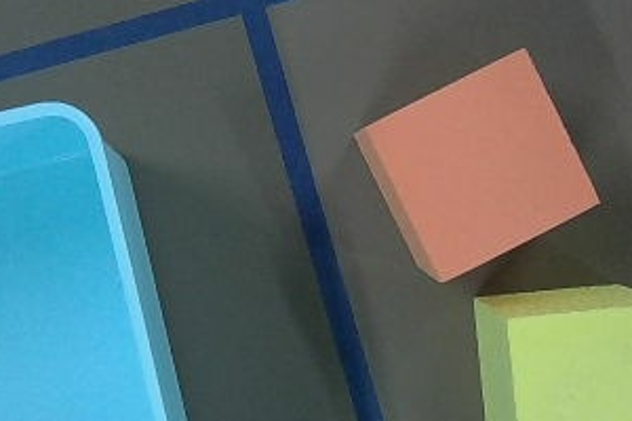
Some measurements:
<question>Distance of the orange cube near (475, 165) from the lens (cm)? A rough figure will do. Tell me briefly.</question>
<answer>The orange cube near (475, 165) is at a depth of 34 cm.</answer>
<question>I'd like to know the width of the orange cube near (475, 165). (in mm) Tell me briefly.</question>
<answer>The physical width of the orange cube near (475, 165) comes out to 66 mm.</answer>
